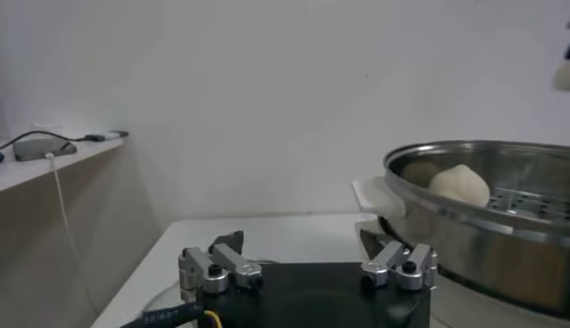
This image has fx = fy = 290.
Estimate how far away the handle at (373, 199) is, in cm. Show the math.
Real size ≈ 4.1 cm
Edge pixels: (357, 202), (396, 195)
Size in the image = √((396 − 357)² + (202 − 195)²) = 40 px
Distance = focal length × real size / size in the image = 290 × 4.1 / 40 = 29.7 cm
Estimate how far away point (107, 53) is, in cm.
61.0
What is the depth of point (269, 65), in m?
0.623
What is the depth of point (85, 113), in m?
0.645
